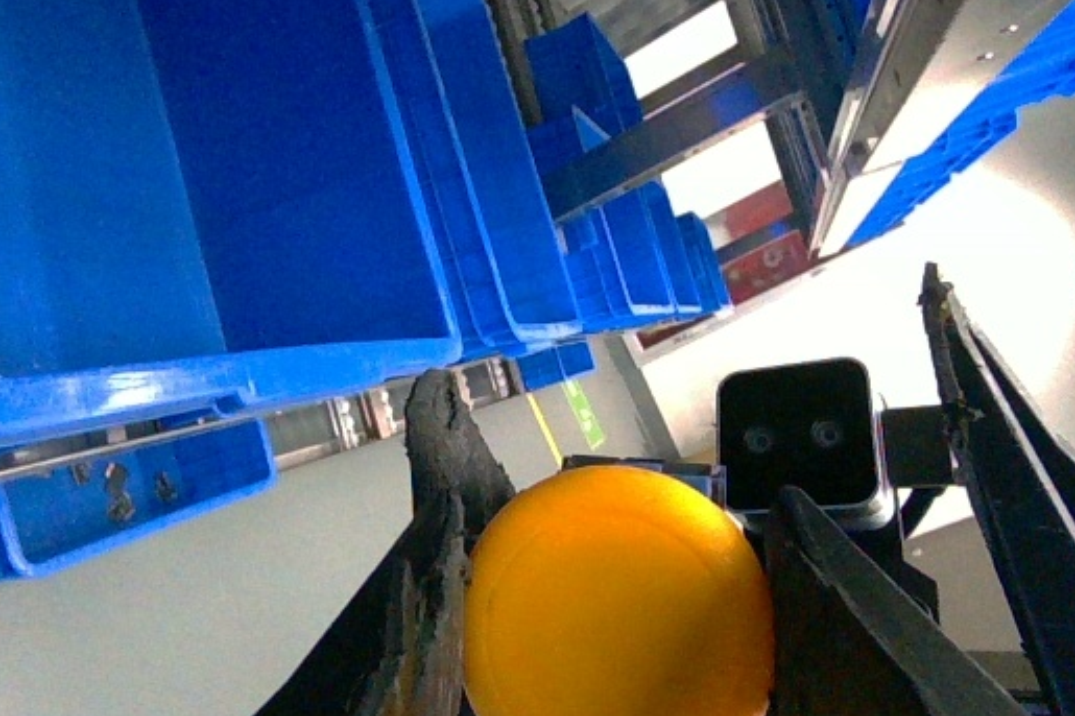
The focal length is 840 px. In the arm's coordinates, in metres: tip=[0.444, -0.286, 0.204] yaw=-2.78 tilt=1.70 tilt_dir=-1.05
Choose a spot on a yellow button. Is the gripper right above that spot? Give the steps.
Yellow button: pixel (618, 637)
Where the gripper would land: (604, 504)
Offset right in the picture ≈ 0.006 m
Offset up in the picture ≈ -0.016 m
Picture right, in the arm's axes = (cos(yaw), sin(yaw)) = (cos(-2.78), sin(-2.78)) = (-0.935, -0.354)
Picture up, in the arm's axes = (-sin(yaw), cos(yaw)) = (0.354, -0.935)
Move = offset right · picture right + offset up · picture up = 0.006 · (-0.935, -0.354) + (-0.016) · (0.354, -0.935) = (-0.011, 0.013) m
New position = tip + move = (0.444, -0.286) + (-0.011, 0.013) = (0.433, -0.273) m
Distance to move = √((-0.011)² + 0.013²) = 0.017 m
Lined up (within 0.02 m)? 0.017 < 0.02, so yes
